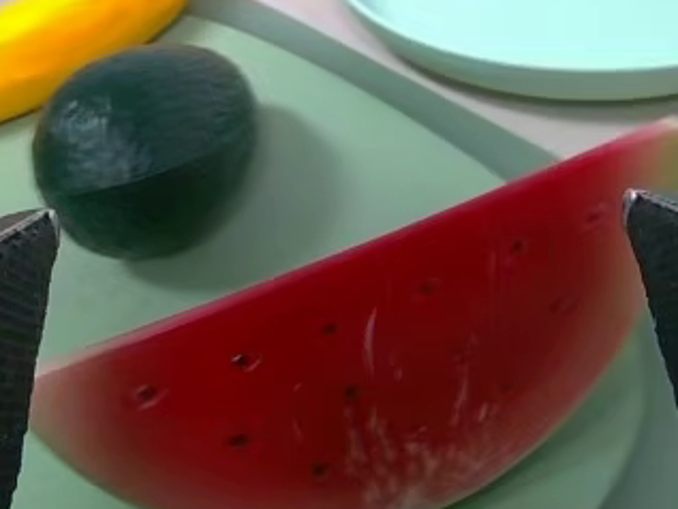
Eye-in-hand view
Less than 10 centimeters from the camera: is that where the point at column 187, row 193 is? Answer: no
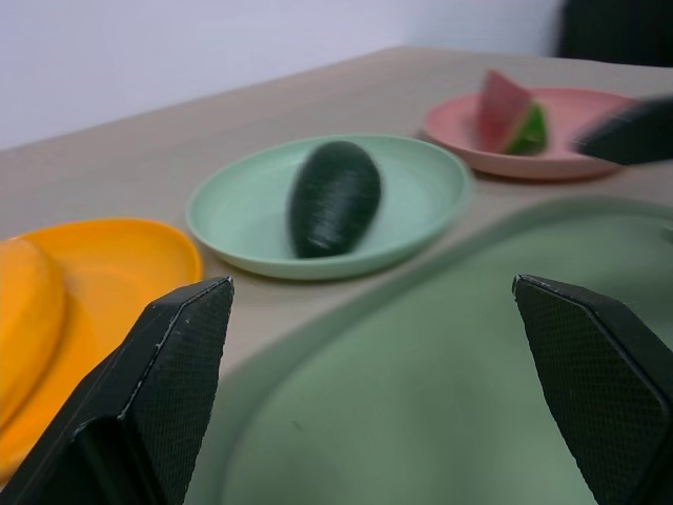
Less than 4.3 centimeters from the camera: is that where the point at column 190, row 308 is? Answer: no
